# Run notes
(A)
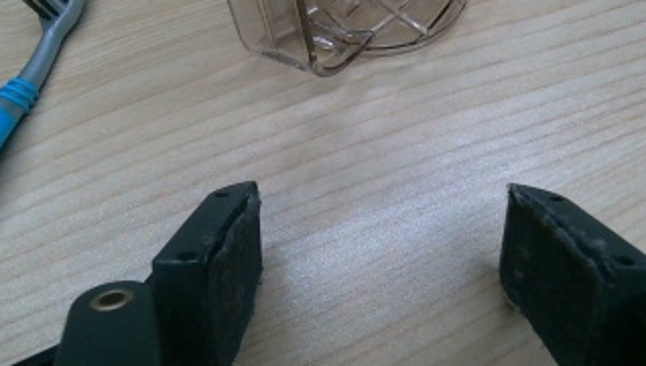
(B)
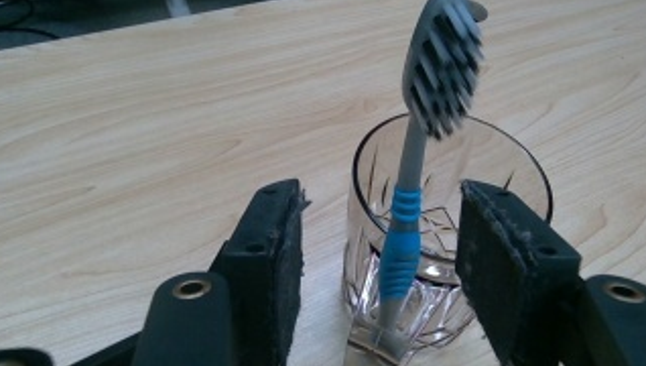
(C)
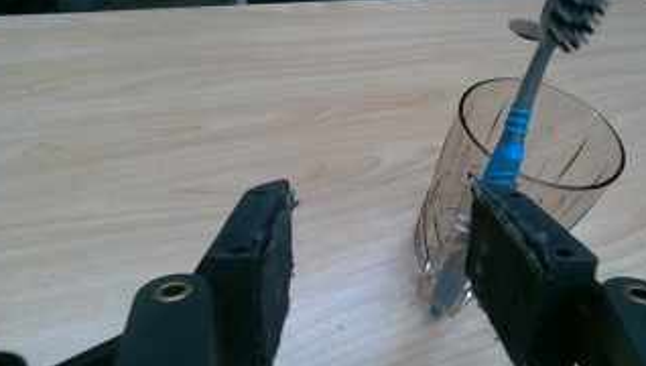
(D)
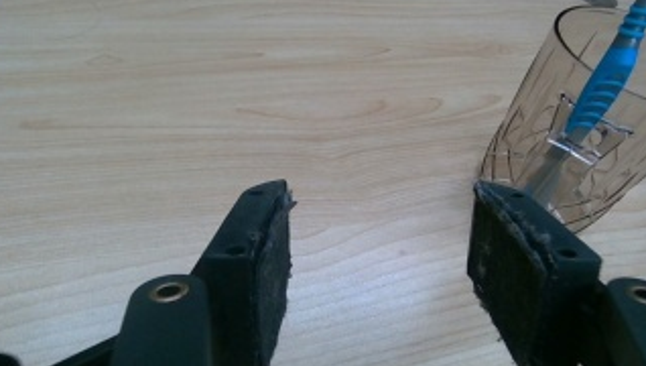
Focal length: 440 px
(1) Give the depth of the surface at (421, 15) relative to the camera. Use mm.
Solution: 386 millimetres
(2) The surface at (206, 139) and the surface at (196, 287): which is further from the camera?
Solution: the surface at (206, 139)
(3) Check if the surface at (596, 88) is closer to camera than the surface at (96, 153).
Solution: yes
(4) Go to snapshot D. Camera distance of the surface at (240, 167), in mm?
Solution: 248 millimetres
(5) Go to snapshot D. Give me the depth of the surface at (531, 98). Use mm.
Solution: 204 millimetres
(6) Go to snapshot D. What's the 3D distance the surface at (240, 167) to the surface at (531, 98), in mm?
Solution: 154 millimetres
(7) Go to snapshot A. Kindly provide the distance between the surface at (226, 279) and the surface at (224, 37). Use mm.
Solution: 102 millimetres
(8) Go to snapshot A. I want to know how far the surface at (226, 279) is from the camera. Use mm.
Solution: 73 millimetres
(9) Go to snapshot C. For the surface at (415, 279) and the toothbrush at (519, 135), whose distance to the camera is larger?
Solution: the surface at (415, 279)
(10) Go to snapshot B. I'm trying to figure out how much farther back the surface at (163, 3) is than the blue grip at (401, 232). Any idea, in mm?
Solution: 1533 millimetres
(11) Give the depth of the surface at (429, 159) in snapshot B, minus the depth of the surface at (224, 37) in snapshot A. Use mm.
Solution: 67 millimetres
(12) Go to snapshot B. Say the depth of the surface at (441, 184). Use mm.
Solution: 224 millimetres
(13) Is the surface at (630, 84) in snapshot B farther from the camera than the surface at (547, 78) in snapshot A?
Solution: yes
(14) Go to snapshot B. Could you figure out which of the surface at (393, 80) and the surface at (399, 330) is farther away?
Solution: the surface at (393, 80)
